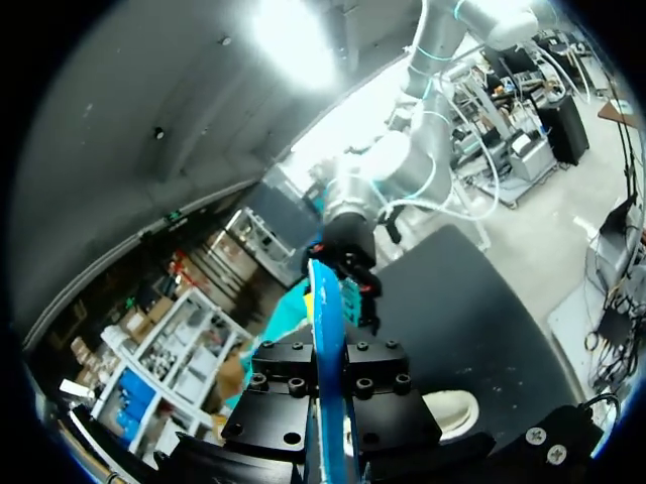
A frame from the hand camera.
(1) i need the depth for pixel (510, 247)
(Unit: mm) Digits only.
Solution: 1084
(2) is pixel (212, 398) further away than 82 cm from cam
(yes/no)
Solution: yes
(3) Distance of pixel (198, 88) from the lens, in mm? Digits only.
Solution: 1722
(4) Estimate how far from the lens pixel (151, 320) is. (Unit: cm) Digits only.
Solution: 149.6
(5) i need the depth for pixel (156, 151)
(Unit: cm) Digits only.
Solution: 206.6
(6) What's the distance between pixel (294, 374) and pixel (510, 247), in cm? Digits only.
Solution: 162.2
